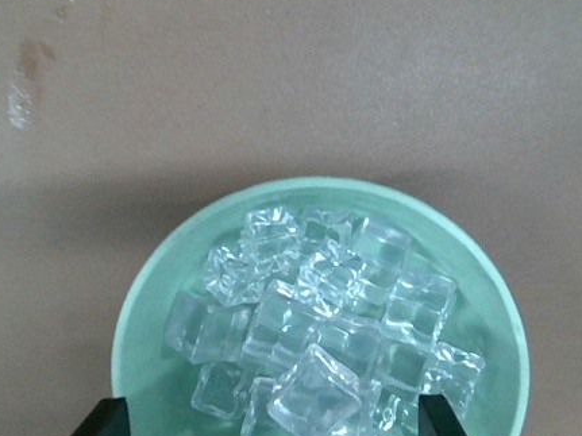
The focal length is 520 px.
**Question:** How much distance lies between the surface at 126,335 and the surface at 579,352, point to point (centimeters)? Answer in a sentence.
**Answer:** The vector from the surface at 126,335 to the surface at 579,352 has a length of 18.2 centimeters.

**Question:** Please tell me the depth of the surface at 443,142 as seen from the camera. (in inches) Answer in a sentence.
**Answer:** From the viewpoint of this photo, the surface at 443,142 is 8.1 inches away.

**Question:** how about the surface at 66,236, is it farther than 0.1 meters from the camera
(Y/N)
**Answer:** Y

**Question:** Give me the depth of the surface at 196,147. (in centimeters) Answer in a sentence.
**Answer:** The surface at 196,147 lies at roughly 21.3 centimeters from the camera.

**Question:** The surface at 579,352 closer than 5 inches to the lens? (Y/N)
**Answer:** N

